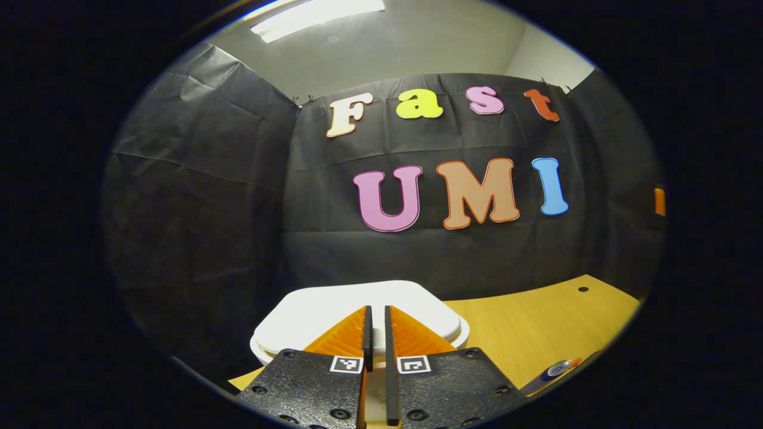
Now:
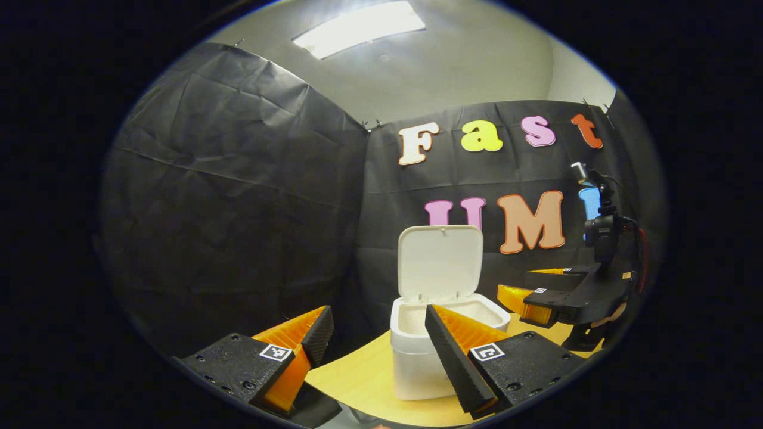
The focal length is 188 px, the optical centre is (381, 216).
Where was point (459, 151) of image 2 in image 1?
[394, 119]
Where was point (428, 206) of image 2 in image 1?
[357, 179]
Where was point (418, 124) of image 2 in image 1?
[351, 95]
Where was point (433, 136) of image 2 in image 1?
[365, 105]
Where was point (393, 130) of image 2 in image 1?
[325, 104]
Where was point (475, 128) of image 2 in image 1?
[413, 96]
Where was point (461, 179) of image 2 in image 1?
[394, 147]
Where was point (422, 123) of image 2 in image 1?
[355, 94]
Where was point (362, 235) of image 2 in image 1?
[287, 218]
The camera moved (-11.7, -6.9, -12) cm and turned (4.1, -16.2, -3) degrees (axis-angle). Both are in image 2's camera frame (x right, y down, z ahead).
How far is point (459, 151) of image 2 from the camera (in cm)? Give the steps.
Same point in image 1: (394, 119)
Lens distortion: too large to triangulate
Depth by eye ≈ 91.2 cm
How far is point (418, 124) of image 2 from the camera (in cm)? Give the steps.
Same point in image 1: (351, 95)
Lens distortion: too large to triangulate
Depth by eye ≈ 107.0 cm
